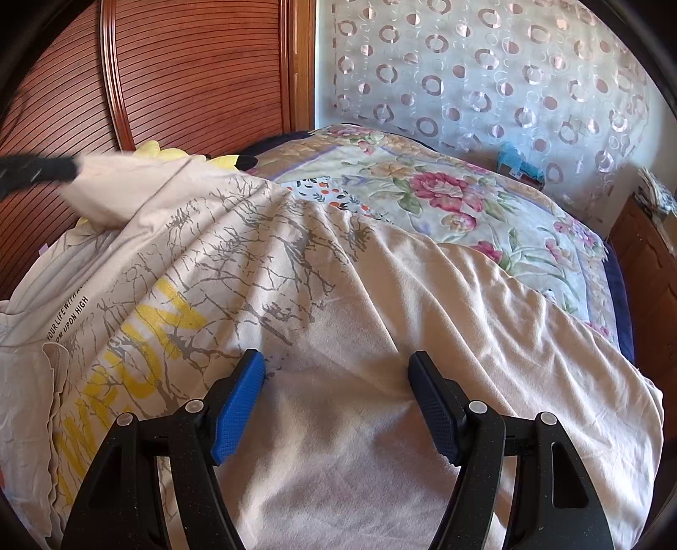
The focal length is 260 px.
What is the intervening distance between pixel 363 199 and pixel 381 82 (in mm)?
1550

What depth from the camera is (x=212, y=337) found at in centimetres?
12.8

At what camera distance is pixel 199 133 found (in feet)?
2.285

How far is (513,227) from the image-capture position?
0.696 metres

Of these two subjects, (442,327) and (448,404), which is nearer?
(448,404)

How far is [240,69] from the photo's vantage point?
0.685 m

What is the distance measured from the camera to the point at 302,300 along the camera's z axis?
0.478 ft

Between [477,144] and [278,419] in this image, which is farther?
[477,144]

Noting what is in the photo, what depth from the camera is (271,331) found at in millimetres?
132

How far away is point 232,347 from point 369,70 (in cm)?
215.2

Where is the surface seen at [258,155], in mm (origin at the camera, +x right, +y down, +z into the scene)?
(-266, -435, 801)

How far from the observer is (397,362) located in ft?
0.392

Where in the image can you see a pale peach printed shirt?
[338,296]

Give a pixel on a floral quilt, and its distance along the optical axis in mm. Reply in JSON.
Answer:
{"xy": [444, 190], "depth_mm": 795}

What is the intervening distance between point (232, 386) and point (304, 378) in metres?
0.037

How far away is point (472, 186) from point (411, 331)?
3.042 feet

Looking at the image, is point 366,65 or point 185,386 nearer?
point 185,386

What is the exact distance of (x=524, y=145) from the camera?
51.15 inches

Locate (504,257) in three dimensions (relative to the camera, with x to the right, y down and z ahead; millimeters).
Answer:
(444, -73, 604)
